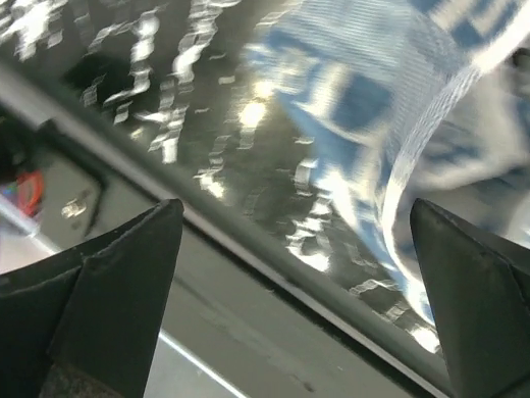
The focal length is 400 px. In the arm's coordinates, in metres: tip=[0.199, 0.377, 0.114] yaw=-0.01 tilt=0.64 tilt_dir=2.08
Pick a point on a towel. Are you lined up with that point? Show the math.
Towel: pixel (429, 61)
Going straight down, the gripper lands at: (334, 164)
Error right in the image ≈ 0.040 m
Error up in the image ≈ 0.050 m
Image right, in the arm's axes = (cos(yaw), sin(yaw)) = (cos(-0.01), sin(-0.01)) = (1.000, -0.010)
Image up, in the arm's axes = (-sin(yaw), cos(yaw)) = (0.010, 1.000)
Move = error right × image right + error up × image up = 0.040 × (1.000, -0.010) + 0.050 × (0.010, 1.000) = (0.041, 0.050) m
Goal = tip + move = (0.199, 0.377) + (0.041, 0.050) = (0.240, 0.427) m
Distance to move = √(0.041² + 0.050²) = 0.065 m
Lined up (within 0.02 m)? 0.065 ≥ 0.02, so no
